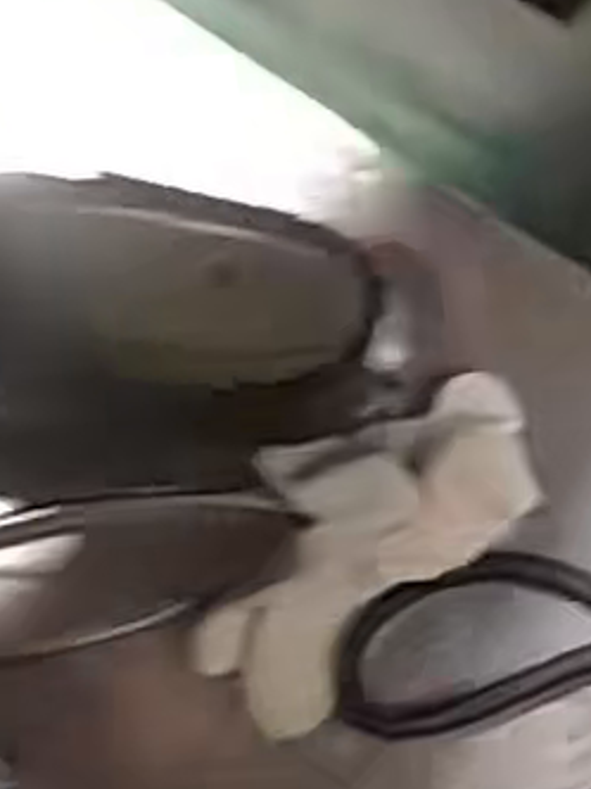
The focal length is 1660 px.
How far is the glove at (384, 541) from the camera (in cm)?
50.0
